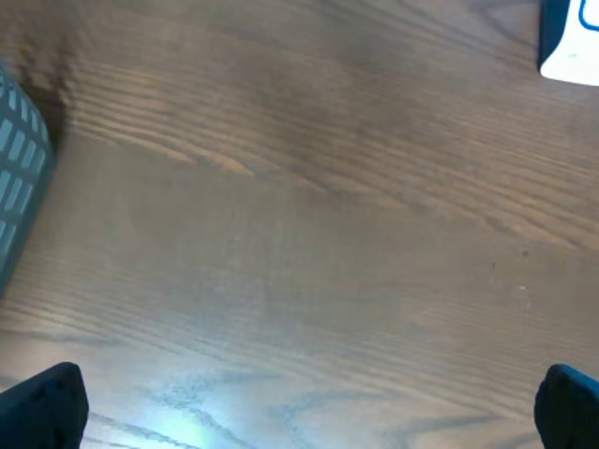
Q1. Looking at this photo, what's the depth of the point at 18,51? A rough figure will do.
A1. 47 centimetres

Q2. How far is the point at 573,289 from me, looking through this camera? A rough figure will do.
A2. 48 centimetres

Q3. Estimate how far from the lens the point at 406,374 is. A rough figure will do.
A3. 45 centimetres

